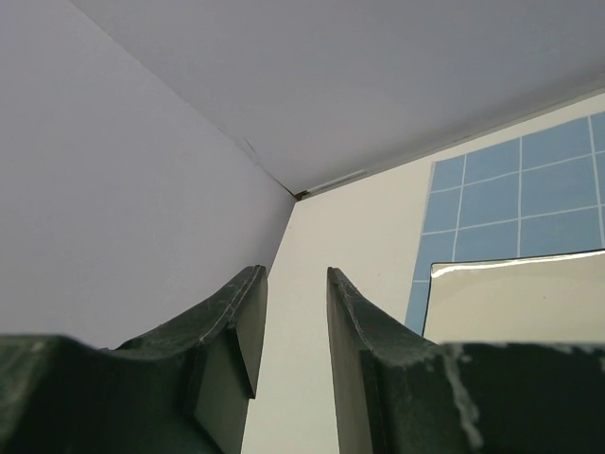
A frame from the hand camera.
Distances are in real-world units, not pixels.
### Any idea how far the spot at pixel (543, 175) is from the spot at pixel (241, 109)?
0.545 metres.

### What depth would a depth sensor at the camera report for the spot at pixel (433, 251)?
0.533 metres.

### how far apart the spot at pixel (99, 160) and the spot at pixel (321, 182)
0.459 metres.

